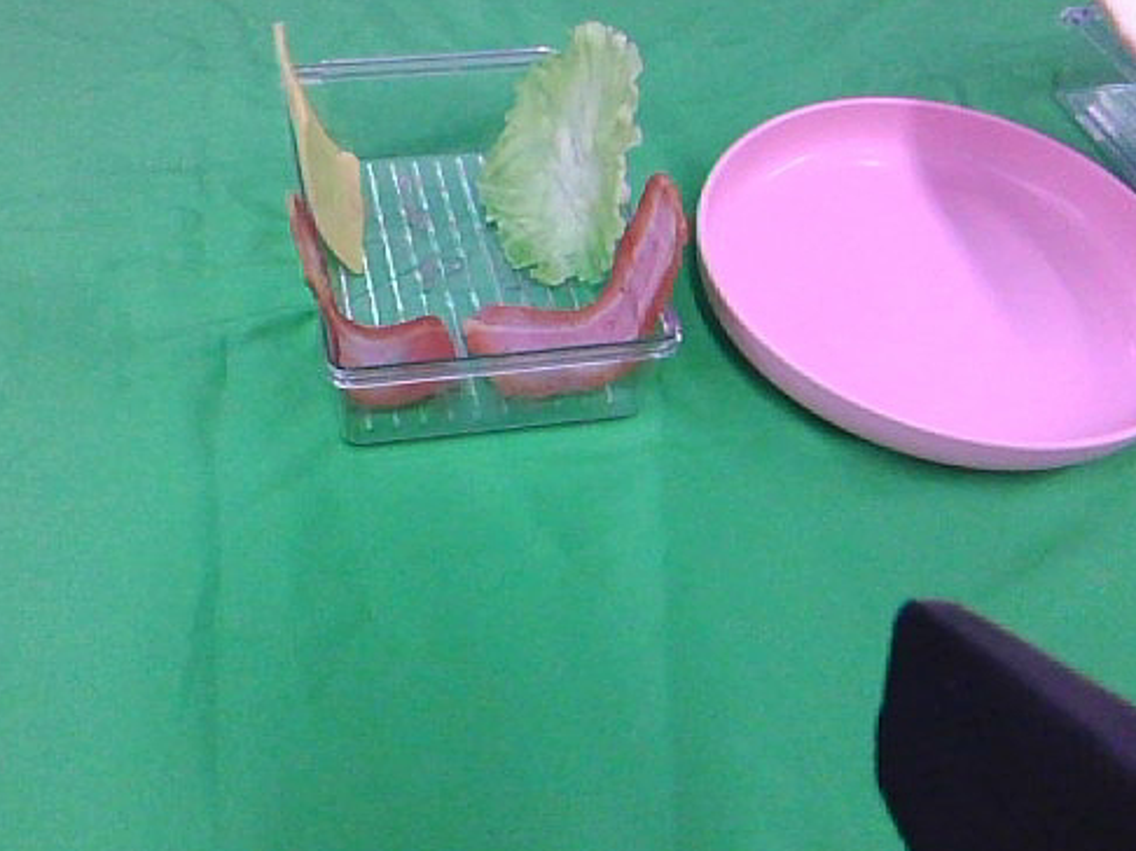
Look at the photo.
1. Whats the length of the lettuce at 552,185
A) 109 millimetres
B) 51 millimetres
A
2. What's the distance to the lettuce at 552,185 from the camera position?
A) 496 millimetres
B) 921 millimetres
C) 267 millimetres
A
